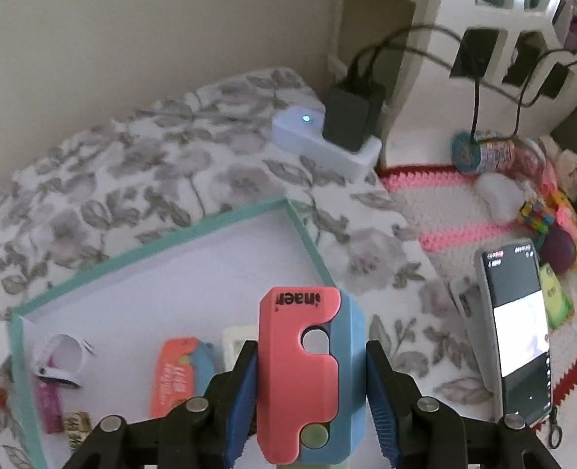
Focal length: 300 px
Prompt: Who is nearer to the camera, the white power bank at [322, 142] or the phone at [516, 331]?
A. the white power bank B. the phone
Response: B

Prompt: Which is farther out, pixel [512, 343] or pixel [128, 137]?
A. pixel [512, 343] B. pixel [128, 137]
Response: B

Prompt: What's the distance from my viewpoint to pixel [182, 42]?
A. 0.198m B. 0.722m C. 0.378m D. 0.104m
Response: C

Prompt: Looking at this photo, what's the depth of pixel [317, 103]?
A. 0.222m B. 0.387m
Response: B

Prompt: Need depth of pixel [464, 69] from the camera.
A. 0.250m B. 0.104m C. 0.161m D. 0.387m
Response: A

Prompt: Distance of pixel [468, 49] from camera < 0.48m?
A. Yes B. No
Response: A

